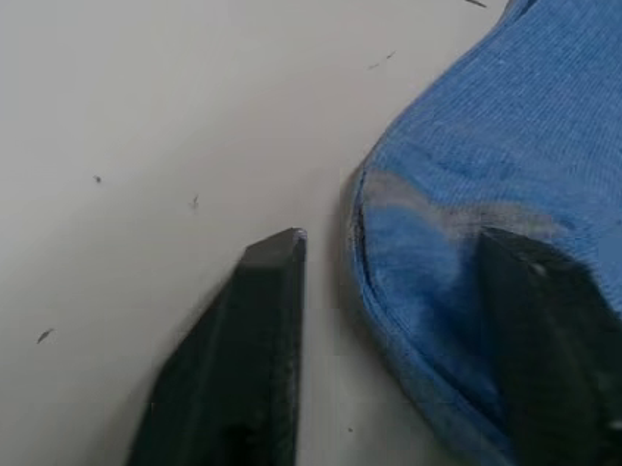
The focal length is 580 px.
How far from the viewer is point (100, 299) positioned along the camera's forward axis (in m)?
0.097

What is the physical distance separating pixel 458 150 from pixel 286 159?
3.4cm

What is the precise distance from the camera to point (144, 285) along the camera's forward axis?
100 mm

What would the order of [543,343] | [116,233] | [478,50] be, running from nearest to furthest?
1. [543,343]
2. [116,233]
3. [478,50]

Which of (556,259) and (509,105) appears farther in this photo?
(509,105)

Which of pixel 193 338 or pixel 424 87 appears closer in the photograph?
pixel 193 338

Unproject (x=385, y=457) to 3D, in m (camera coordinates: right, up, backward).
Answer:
(0.012, -0.035, -0.095)

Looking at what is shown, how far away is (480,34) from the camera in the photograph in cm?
16.3

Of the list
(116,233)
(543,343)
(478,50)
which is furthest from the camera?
(478,50)

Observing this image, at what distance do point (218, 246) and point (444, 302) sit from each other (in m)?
0.040

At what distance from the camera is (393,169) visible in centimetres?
10.9

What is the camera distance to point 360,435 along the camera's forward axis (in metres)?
0.095

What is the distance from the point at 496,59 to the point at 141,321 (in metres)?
0.098

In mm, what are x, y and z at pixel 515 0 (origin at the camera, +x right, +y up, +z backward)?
(58, 66, -158)

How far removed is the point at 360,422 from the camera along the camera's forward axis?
0.316 ft

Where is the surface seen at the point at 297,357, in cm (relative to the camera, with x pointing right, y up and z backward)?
(-0.2, -1.8, -8.5)

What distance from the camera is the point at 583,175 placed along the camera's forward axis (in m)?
0.120

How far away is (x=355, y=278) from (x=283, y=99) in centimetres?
4.9

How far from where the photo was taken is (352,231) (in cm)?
10.1

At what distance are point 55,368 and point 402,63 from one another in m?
0.104

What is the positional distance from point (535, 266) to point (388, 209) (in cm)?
2.9

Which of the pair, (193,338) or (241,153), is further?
(241,153)

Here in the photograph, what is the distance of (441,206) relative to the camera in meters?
0.105
